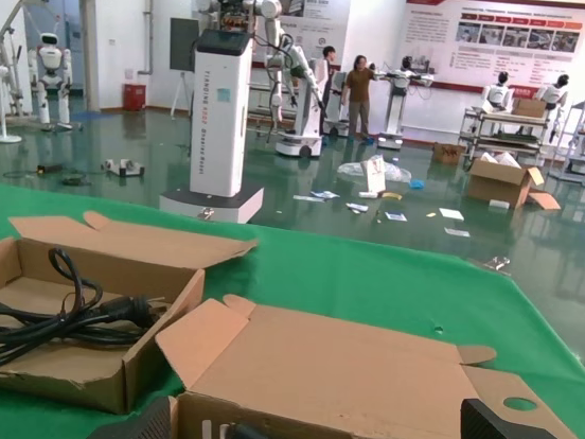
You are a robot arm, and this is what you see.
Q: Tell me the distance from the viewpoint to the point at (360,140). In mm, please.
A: 6702 mm from the camera.
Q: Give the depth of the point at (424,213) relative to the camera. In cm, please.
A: About 381.7 cm.
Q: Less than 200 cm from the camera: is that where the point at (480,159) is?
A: No
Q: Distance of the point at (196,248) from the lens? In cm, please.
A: 64.5 cm, roughly.
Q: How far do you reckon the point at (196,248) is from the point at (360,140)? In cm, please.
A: That's roughly 631.7 cm.
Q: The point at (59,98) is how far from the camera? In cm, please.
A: I'd say 540.4 cm.
